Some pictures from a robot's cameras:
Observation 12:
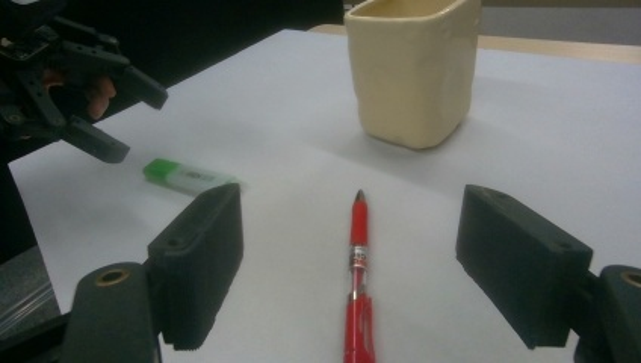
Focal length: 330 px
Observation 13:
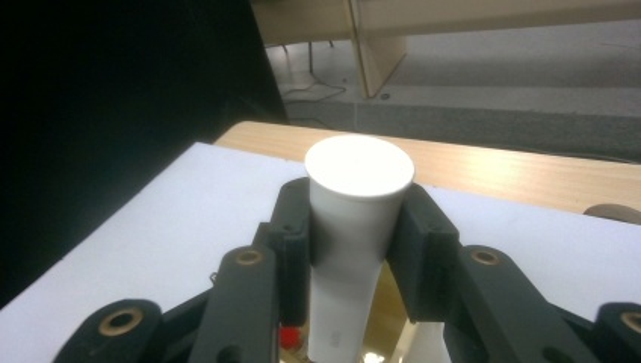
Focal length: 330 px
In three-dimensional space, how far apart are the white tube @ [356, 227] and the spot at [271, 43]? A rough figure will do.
roughly 184 cm
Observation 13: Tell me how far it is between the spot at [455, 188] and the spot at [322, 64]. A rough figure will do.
roughly 206 cm
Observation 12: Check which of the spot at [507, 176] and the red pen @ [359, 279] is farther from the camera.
the spot at [507, 176]
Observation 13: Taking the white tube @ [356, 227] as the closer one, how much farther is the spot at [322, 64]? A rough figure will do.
roughly 217 cm
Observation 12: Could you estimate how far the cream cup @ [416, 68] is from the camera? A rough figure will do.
roughly 23 cm
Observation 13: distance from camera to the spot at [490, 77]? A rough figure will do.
roughly 165 cm
